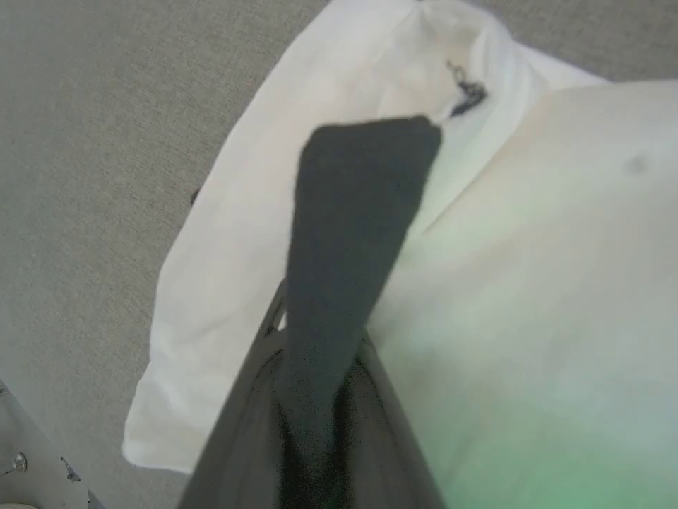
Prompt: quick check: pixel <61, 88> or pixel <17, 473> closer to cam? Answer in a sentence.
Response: Comparing pixel <61, 88> and pixel <17, 473>, the smaller distance from the camera belongs to pixel <61, 88>.

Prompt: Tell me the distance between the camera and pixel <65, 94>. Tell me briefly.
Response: The camera's distance to pixel <65, 94> comes out to 6.9 inches.

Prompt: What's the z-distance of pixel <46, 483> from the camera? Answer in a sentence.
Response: In this image, the depth of pixel <46, 483> is roughly 31.0 inches.

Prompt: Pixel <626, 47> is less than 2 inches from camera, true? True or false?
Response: false

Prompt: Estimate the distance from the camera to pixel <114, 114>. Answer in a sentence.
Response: The estimated depth of pixel <114, 114> from the camera is 6.4 inches.

